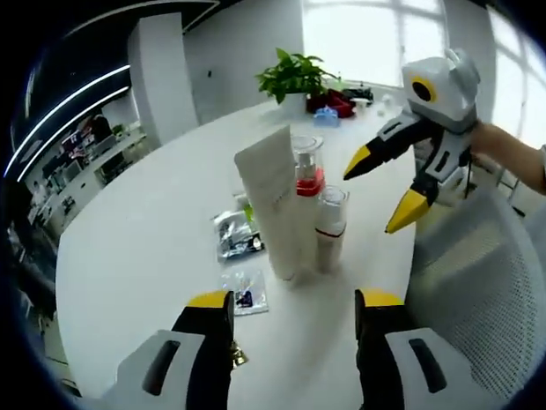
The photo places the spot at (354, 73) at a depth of 156.9 centimeters.
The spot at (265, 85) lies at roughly 81.8 centimeters from the camera.
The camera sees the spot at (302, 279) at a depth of 23.0 centimeters.
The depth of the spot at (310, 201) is 17.4 centimeters.
